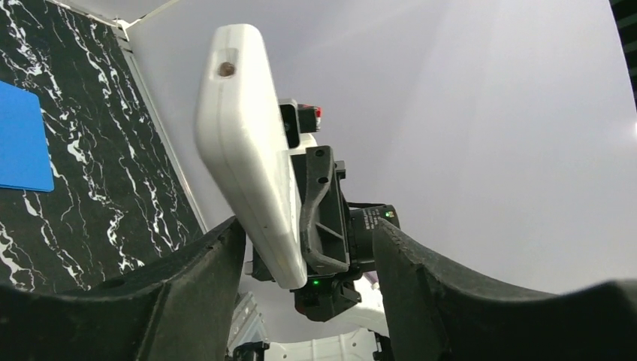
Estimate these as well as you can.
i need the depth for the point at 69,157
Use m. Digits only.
0.513
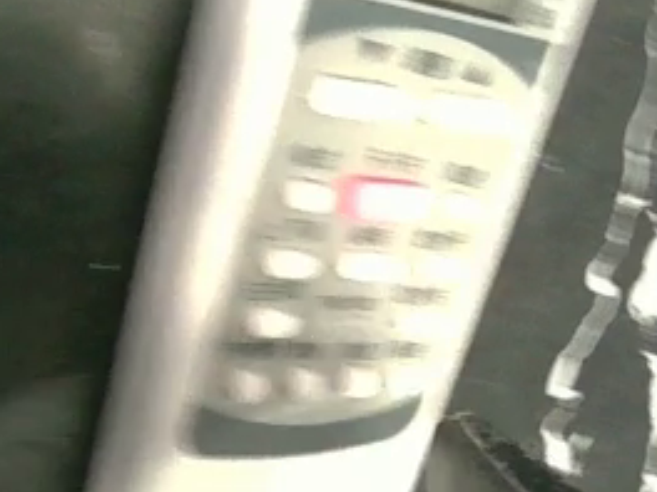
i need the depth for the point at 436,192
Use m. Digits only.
0.157
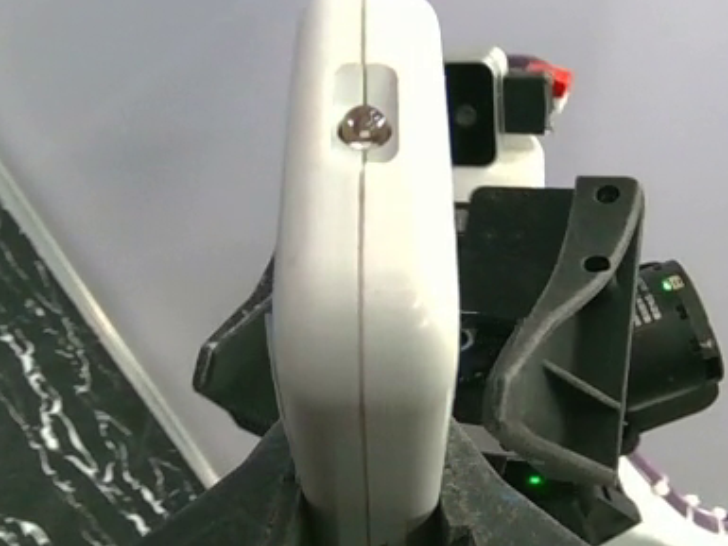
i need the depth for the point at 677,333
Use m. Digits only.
0.324
